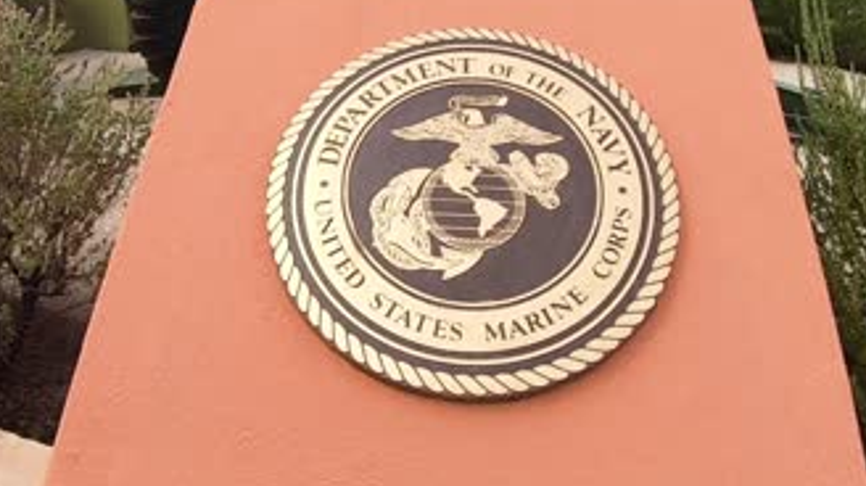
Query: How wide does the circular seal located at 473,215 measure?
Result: I'd put it at 1.5 feet.
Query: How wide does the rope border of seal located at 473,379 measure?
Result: Probably around 1.5 feet.
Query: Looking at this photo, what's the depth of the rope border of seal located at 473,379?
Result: 4.8 feet from the camera.
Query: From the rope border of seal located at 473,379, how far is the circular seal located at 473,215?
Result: Just about 0.6 feet.
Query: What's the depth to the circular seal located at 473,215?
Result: 4.9 feet from the camera.
